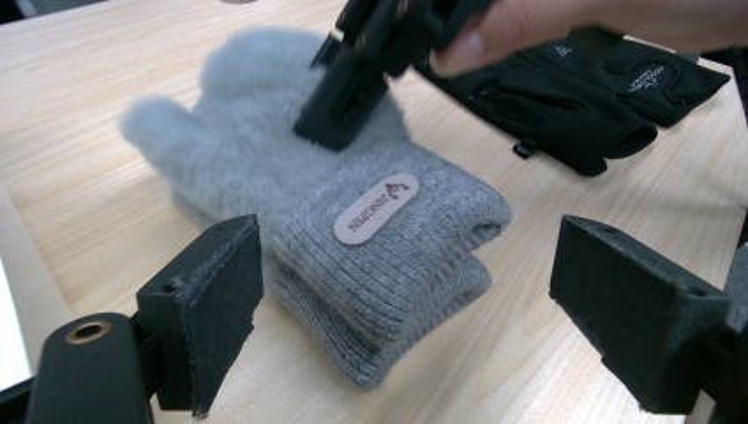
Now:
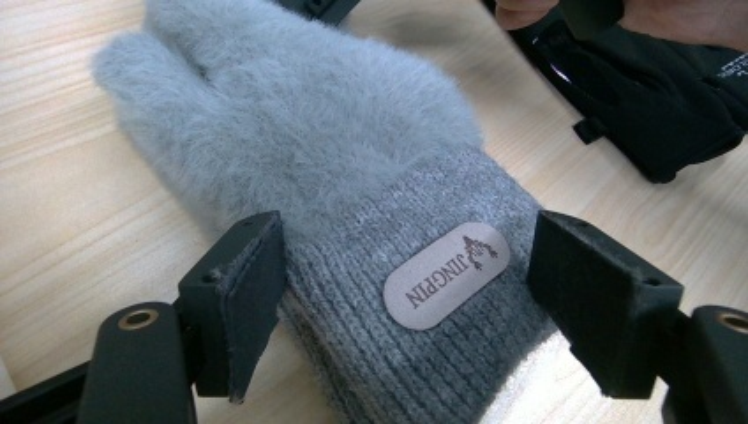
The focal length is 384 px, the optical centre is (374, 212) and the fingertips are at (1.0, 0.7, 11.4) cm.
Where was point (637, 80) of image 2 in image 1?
[557, 106]
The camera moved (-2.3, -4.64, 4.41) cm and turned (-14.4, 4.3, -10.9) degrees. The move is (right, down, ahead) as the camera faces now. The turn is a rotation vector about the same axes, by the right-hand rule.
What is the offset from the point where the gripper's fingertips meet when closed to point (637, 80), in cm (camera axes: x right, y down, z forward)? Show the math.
Match in image 1: (557, 106)
Lens distortion: small
With the camera's turn undone = (557, 106) rotated by (14.4, -4.3, 10.9) degrees = (565, 37)
Disparity in x = 565 − 637 = -72 px
Pixels from centre = 565 − 374 = 191 px
Depth = (focal length × move right − pixels from centre × move ahead) / disparity = (384 × (-2.3) − 191 × 4.41) / (-72) = (-883.2 − 842.31) / (-72) = -1725.51 / (-72) = 24.0 cm
Right of the camera ≈ 16.7 cm
Down from the camera ≈ -8.3 cm
Offset = (right, down, depth) − fingertips = (16.7, -8.3, 24.0) − (1.0, 0.7, 11.4) = (15.7, -9.0, 12.6) cm
Between the fingers? no
